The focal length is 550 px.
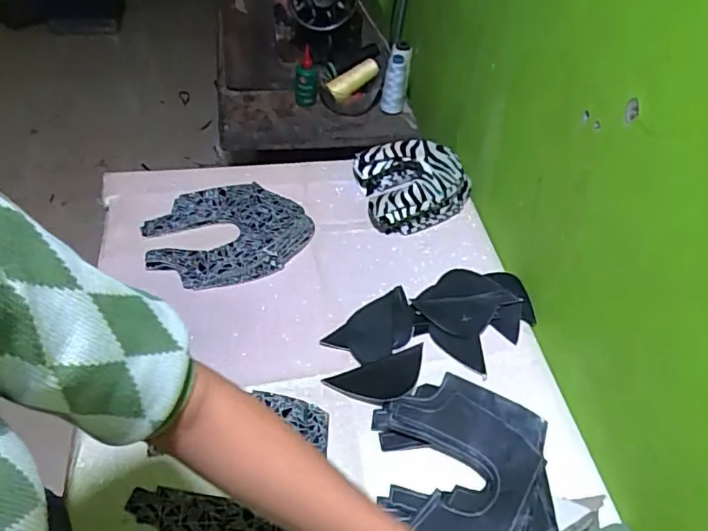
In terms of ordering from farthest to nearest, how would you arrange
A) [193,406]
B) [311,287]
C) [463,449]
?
[311,287] > [463,449] > [193,406]

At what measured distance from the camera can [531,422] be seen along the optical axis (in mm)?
654

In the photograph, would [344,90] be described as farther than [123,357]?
Yes

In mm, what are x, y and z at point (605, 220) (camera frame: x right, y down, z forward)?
(288, -51, 631)

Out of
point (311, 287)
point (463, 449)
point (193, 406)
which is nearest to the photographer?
point (193, 406)

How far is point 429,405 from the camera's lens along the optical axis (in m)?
0.669

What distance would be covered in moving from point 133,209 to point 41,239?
26.41 inches

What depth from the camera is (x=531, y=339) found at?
2.520 feet

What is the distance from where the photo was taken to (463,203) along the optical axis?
3.096ft

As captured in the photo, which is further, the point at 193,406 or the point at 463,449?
the point at 463,449

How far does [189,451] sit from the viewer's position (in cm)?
36.5

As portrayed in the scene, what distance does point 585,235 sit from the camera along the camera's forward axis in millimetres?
668

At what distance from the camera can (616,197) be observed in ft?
1.993

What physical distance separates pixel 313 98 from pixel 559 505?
867 mm

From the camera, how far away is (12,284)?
24.0cm

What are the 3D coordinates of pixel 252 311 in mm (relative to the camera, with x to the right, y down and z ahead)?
(-143, 65, 770)

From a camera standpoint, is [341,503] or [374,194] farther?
[374,194]

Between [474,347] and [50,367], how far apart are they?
589 millimetres

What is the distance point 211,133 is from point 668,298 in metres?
2.537

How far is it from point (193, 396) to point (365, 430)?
13.74 inches

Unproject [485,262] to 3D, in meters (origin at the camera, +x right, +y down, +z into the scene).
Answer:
(0.205, -0.004, 0.859)

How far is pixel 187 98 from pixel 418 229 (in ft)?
6.974

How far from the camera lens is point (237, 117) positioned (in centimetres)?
114.8
